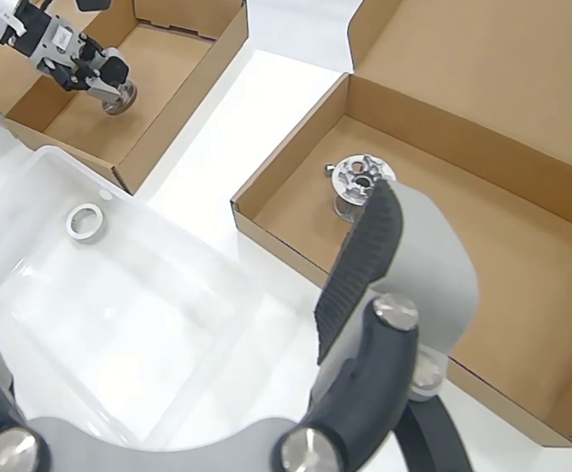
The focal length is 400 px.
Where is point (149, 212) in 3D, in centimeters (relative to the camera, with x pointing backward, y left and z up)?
(-46.5, 16.4, 2.0)

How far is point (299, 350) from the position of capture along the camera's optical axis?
1.351 feet

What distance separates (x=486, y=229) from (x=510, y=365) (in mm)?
122

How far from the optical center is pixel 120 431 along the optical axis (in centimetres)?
38.1

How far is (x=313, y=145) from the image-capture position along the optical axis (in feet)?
1.591

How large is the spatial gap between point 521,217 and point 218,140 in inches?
13.01

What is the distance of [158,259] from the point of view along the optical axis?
445 mm

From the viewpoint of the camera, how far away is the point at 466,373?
13.58 inches

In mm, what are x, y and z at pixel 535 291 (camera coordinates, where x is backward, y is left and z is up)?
(-430, -219, -49)

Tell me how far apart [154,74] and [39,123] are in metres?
0.186

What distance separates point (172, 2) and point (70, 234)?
0.394 meters

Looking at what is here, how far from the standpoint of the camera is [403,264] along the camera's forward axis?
9.0cm

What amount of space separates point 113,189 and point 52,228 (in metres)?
0.093

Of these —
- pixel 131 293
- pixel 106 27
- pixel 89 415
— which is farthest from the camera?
pixel 106 27

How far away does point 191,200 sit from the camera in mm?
473

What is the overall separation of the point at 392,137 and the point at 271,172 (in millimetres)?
159

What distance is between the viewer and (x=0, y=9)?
33.8cm

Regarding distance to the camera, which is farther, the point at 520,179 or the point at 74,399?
the point at 520,179

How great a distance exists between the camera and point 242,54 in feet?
1.842

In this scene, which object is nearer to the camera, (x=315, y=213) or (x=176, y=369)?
(x=176, y=369)

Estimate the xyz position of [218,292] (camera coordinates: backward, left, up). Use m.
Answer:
(-0.433, 0.073, -0.064)

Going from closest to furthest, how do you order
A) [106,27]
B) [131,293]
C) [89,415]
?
[89,415] → [131,293] → [106,27]
